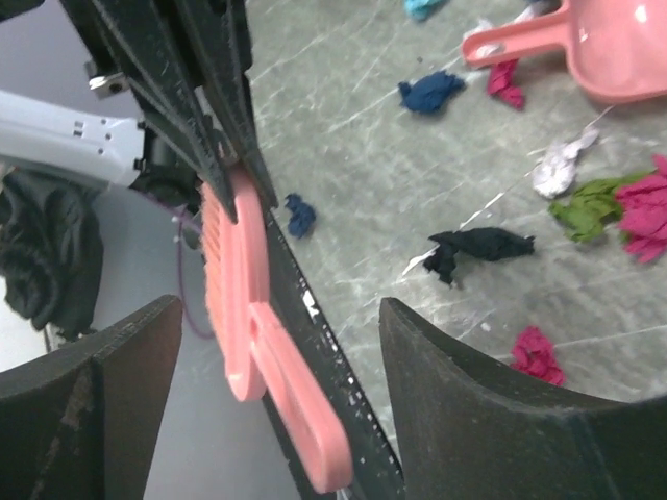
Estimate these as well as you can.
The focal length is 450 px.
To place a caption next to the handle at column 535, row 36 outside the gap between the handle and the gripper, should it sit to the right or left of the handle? right
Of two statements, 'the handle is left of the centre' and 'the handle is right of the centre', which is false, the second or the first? the first
